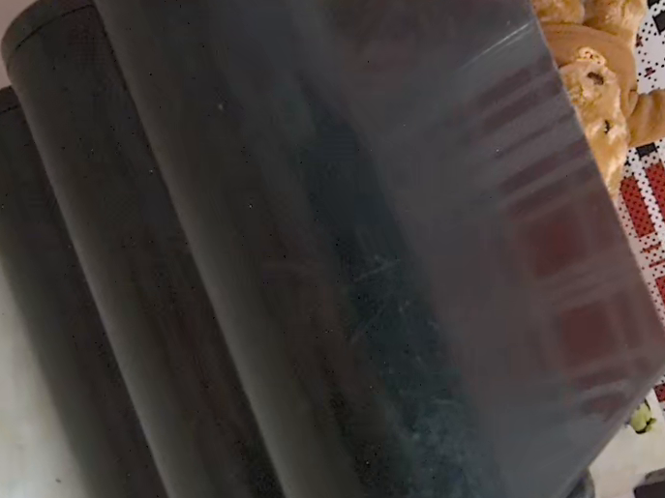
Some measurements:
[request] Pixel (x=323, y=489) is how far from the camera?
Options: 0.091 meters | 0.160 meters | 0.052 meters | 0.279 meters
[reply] 0.160 meters
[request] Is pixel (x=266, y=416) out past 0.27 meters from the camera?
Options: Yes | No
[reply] No
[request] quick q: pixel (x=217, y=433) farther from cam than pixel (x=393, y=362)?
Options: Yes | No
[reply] Yes
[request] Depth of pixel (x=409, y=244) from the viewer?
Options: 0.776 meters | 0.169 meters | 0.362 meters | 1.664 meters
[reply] 0.169 meters
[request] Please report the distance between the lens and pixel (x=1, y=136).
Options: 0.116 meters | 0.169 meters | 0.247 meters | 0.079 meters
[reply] 0.247 meters
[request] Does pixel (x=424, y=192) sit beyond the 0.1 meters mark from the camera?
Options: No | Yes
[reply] Yes
